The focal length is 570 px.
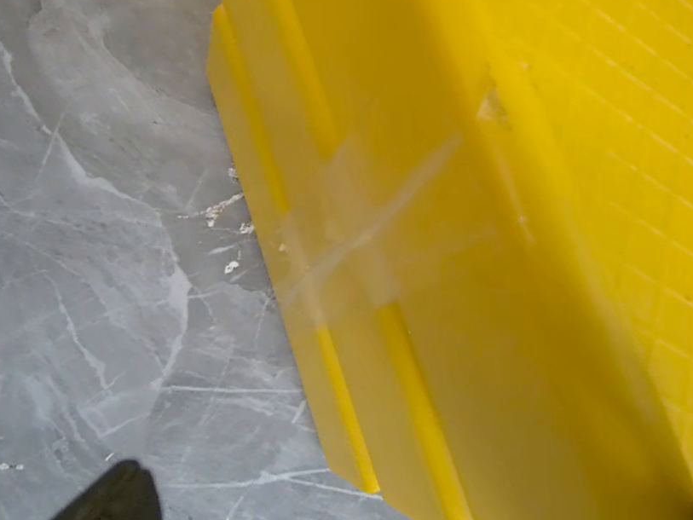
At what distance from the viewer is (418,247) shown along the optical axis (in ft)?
0.444

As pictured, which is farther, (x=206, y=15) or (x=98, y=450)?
(x=206, y=15)

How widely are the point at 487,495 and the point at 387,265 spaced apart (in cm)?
5.8

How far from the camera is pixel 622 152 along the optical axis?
0.111 meters

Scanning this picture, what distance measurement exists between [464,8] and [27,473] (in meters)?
0.262

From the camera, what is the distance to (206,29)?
0.320 m

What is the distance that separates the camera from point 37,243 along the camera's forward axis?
0.930 ft

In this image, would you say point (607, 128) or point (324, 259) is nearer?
point (607, 128)

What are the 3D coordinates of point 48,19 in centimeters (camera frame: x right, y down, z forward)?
(-15.0, -11.6, 29.7)

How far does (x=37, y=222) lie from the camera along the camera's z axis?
284mm

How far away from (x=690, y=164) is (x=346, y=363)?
14.0 cm

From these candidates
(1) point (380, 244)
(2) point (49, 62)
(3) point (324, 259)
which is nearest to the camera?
(1) point (380, 244)

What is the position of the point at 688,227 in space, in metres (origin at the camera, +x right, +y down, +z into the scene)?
(0.073, -0.006, 0.113)

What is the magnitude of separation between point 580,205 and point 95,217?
25.1 cm

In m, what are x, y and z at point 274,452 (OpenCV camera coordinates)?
(-0.032, 0.085, 0.300)

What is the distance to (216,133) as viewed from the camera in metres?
0.313

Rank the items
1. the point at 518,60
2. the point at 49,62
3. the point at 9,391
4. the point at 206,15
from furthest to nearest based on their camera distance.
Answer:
1. the point at 206,15
2. the point at 49,62
3. the point at 9,391
4. the point at 518,60

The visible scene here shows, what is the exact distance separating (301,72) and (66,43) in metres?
0.188

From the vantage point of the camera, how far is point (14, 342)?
27.6 centimetres

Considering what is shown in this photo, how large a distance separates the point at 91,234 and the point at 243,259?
0.071 meters

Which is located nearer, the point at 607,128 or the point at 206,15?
the point at 607,128

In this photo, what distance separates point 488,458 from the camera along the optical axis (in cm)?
13.6

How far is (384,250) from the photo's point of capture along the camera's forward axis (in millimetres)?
154
